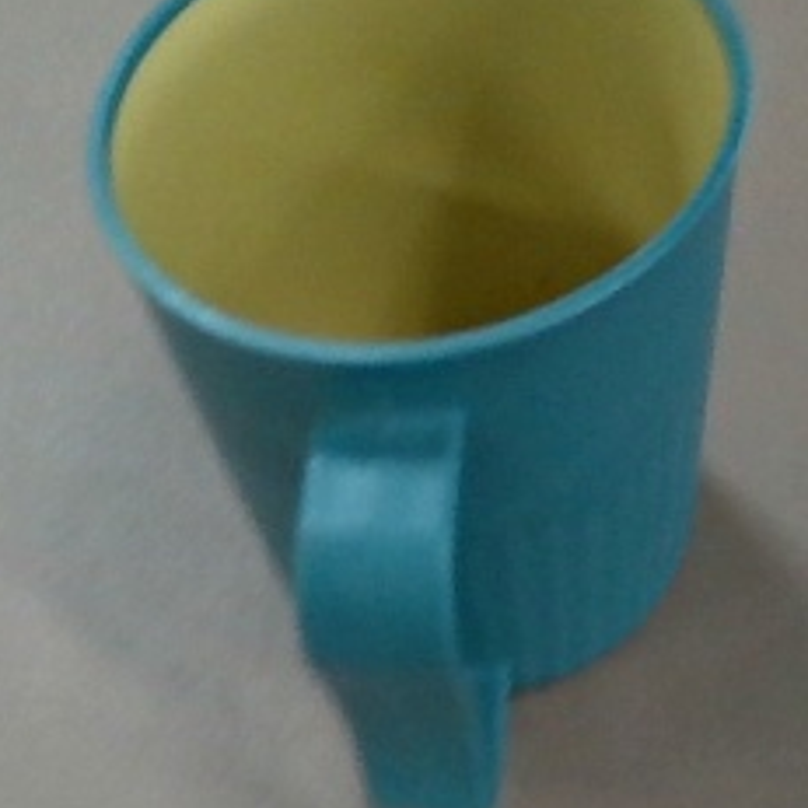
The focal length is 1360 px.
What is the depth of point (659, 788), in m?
0.22
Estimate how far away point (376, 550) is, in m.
0.15
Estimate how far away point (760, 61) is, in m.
0.30
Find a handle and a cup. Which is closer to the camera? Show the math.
Handle: pixel (372, 554), depth ≈ 14.7 cm
Cup: pixel (410, 152), depth ≈ 21.3 cm
Depths: 14.7 < 21.3
Closer: handle
